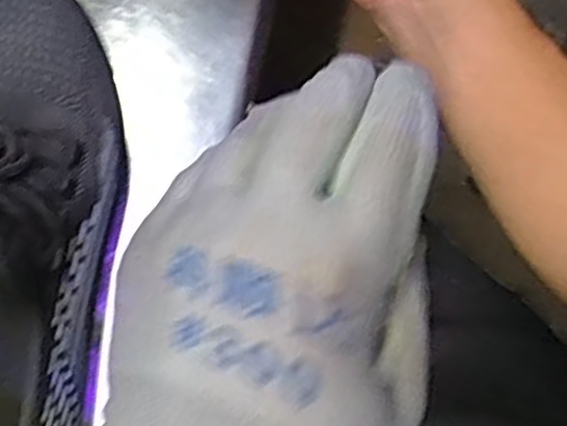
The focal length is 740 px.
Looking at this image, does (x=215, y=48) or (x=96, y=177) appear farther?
(x=215, y=48)

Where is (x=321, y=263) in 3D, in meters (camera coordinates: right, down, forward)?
(0.008, 0.012, 0.189)

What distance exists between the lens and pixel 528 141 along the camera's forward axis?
386mm

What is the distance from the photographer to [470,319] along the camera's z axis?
0.533 meters

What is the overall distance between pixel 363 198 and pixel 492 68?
0.206 metres

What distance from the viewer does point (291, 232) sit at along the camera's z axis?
193mm

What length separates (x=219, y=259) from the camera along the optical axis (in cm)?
19.3

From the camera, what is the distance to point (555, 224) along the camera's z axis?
1.306 feet

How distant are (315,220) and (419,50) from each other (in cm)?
21.7

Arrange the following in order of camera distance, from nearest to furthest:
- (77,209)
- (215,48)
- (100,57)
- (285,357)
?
1. (285,357)
2. (77,209)
3. (100,57)
4. (215,48)

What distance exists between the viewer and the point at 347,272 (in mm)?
189

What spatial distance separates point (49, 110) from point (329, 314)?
0.694 ft

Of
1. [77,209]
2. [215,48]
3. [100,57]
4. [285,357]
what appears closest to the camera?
[285,357]

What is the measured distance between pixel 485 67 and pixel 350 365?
231mm

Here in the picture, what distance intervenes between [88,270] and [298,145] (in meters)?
0.174

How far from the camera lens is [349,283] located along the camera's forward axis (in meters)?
0.189

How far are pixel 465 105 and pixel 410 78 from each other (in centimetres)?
16.5

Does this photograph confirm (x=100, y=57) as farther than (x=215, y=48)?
No

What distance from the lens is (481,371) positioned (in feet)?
1.646

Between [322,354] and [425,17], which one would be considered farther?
[425,17]

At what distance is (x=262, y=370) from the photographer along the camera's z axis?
186 millimetres

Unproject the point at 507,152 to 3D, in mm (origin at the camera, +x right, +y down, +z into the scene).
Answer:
(109, -32, 391)

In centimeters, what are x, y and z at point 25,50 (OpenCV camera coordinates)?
(-12.8, -8.0, 34.8)
